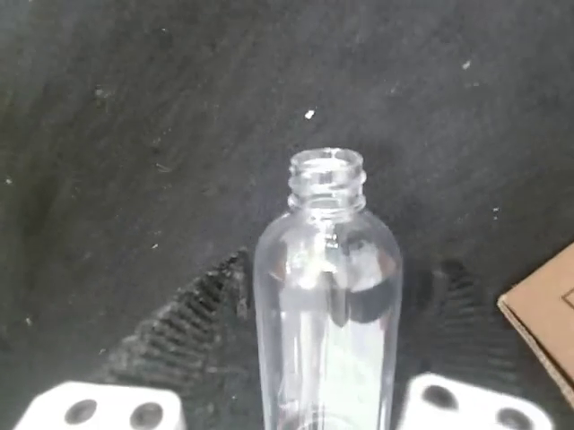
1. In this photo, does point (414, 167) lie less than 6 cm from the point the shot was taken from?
No.
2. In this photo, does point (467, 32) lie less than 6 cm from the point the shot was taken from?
No.
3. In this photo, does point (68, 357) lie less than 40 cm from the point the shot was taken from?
Yes.
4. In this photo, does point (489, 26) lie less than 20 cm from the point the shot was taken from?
Yes.
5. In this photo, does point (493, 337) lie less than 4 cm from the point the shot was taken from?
No.
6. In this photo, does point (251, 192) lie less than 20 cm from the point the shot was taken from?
Yes.
